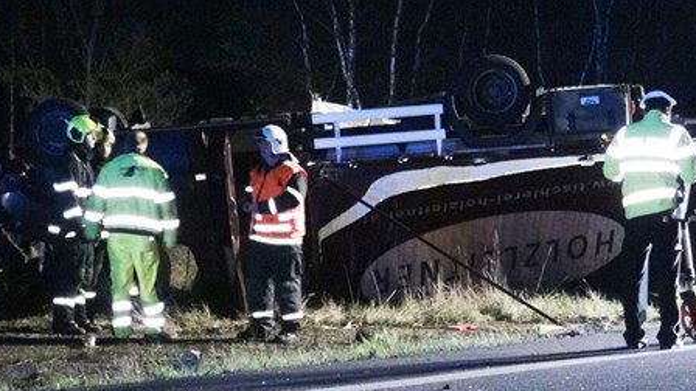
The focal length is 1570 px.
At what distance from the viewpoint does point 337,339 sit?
11963 millimetres

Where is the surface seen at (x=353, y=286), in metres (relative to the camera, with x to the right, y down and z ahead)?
(0.05, 0.79, 13.69)

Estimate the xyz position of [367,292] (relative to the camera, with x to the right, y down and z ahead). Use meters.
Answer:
(0.17, 0.85, 13.69)

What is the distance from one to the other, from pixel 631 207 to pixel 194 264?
6031 mm

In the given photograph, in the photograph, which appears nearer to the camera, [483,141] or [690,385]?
[690,385]

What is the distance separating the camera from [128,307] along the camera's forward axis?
39.8ft

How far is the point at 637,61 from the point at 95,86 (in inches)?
461

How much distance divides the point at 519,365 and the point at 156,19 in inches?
920

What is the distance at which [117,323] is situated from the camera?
12.1m

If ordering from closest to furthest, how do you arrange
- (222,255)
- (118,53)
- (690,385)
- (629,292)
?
(690,385) → (629,292) → (222,255) → (118,53)

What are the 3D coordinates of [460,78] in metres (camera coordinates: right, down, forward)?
(1.00, -1.04, 13.85)

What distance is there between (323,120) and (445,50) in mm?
18964

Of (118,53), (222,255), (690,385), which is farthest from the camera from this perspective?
(118,53)

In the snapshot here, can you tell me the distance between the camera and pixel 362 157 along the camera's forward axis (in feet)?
45.2

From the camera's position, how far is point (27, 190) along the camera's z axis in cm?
1374

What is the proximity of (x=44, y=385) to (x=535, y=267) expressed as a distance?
546 cm

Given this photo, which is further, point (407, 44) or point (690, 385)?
point (407, 44)

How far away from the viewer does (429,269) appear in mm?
13738

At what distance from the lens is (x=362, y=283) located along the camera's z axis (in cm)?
1370

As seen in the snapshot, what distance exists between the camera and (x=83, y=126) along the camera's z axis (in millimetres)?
12772

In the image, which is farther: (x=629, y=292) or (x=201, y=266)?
(x=201, y=266)

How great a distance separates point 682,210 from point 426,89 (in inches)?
835

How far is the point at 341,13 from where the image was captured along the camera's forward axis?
100 feet
